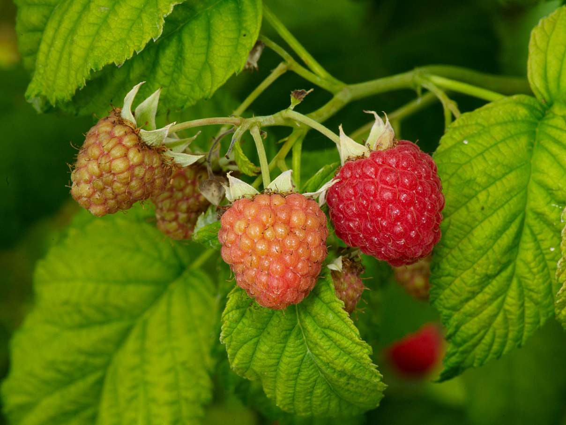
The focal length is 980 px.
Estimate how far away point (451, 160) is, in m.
0.19
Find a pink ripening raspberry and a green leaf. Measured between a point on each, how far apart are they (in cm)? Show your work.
Pink ripening raspberry: at (389, 203), depth ≈ 16.9 cm
Green leaf: at (303, 354), depth ≈ 17.6 cm
Offset across the image ≈ 3.1 cm
Depth offset = 17.6 − 16.9 = 0.7 cm
Distance = √(offset across the image² + depth offset²) = √(3.1² + 0.7²) = 3.2 cm
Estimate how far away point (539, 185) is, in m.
0.18
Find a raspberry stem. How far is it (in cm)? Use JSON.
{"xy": [296, 46], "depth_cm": 20.1}
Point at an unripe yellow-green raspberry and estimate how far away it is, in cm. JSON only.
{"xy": [117, 168], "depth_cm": 16.7}
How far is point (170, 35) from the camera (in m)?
0.19
